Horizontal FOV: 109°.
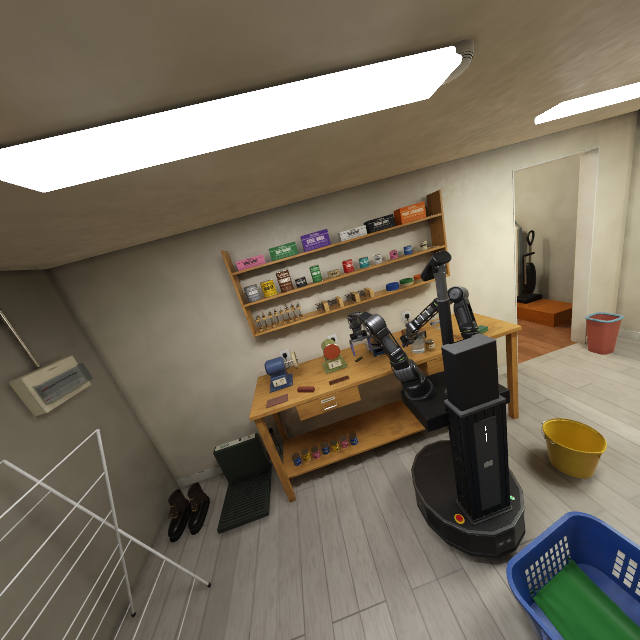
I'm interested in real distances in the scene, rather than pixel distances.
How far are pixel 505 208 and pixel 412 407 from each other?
2.065 m

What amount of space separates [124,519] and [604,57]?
359.2 cm

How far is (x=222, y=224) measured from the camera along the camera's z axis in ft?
5.709

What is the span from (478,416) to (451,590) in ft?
3.207

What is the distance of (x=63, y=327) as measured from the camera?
163.0 cm

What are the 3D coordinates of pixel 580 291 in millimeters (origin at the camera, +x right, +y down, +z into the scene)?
(2852, -312, 2490)

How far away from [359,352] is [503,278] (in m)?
1.625

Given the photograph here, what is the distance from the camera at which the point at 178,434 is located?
2.118 m

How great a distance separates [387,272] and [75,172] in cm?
190.4

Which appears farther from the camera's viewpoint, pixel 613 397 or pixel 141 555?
pixel 613 397

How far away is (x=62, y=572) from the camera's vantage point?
4.047 ft

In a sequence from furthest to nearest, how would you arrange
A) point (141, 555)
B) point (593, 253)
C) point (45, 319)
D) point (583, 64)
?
point (593, 253), point (141, 555), point (45, 319), point (583, 64)

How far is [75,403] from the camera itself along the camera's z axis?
1.554 meters

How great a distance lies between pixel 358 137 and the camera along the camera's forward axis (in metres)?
0.963

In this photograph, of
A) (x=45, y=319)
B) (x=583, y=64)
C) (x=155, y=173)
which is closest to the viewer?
(x=155, y=173)

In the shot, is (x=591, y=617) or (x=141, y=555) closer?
(x=591, y=617)

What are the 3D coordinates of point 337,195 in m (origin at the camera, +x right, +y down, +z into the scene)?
(0.140, -0.993, 1.813)

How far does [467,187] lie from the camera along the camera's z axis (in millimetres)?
1955

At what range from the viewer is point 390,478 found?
179.0cm

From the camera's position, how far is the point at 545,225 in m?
3.193

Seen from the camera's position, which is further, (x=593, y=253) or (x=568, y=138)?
(x=593, y=253)

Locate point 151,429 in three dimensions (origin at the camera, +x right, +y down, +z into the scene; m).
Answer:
(-1.530, 0.994, 2.065)

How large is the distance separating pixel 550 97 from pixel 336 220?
128.1cm
